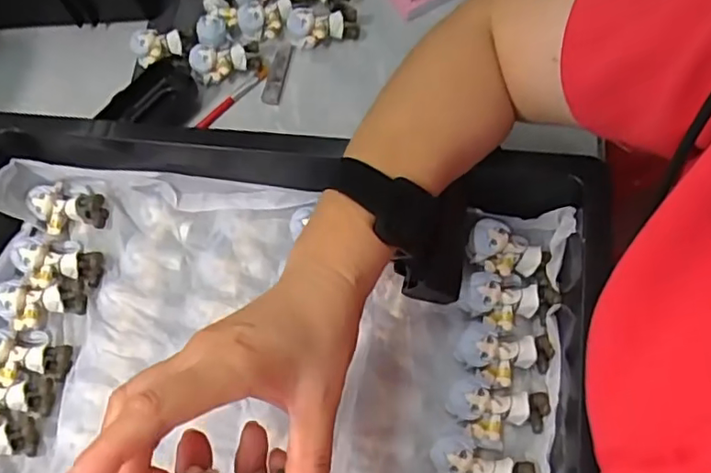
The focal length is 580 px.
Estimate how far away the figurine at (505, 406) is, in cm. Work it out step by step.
Endpoints: (448, 395), (547, 416)
Real span ≈ 6.5 cm
Apparent span = √((547 − 448)² + (416 − 395)²) = 101 px
Depth = focal length × real span ÷ apparent span = 580 × 6.5 ÷ 101 = 37.3 cm
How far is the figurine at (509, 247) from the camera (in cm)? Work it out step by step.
Endpoints: (472, 228), (543, 265)
Real span ≈ 5.7 cm
Apparent span = √((543 − 472)² + (265 − 228)²) = 80 px
Depth = focal length × real span ÷ apparent span = 580 × 5.7 ÷ 80 = 41.3 cm
